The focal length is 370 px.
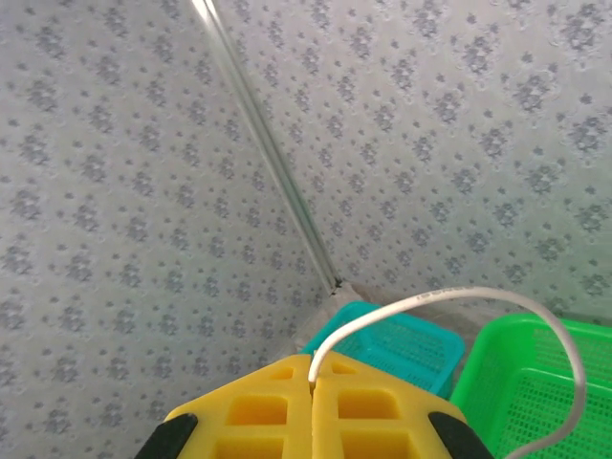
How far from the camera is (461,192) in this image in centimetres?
64.5

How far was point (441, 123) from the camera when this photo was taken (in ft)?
1.945

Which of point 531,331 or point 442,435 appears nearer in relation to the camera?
point 442,435

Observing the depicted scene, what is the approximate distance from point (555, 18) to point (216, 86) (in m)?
0.602

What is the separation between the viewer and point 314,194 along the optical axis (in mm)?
908

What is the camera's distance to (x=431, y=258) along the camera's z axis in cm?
78.3

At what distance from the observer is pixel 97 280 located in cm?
65.4

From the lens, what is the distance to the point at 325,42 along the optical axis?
63.8 cm

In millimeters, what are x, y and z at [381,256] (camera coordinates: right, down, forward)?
(175, 64, 888)

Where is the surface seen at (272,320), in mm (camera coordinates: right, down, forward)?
(-89, 229, 940)

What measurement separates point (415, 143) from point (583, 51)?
26.1 cm

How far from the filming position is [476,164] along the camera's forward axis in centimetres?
59.7

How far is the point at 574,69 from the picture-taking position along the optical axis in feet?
1.459

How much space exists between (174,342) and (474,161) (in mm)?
659

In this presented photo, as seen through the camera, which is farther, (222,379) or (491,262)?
(222,379)

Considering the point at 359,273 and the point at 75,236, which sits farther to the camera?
the point at 359,273

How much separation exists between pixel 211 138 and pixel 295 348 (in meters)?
0.511

